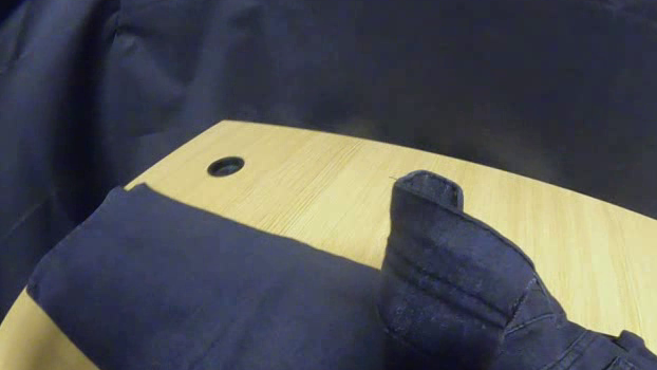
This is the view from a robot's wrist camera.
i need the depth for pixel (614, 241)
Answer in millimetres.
324 millimetres
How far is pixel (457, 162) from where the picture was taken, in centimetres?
49.1 centimetres
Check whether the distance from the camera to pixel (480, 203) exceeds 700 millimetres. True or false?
false
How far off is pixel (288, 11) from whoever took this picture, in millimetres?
471 millimetres
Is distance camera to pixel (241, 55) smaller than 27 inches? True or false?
true
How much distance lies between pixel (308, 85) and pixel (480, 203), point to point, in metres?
0.349 metres
